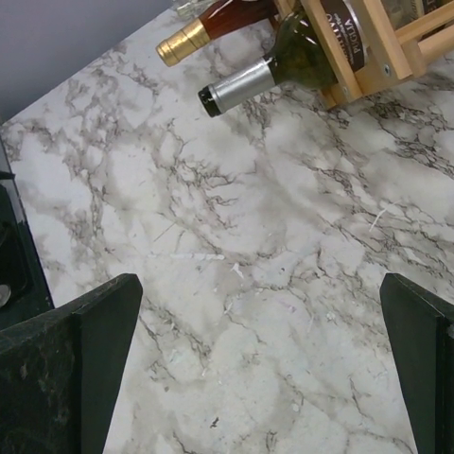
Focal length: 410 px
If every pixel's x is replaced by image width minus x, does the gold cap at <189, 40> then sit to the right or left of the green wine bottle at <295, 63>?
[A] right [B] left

A

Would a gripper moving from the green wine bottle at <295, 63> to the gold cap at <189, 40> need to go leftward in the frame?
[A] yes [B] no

A

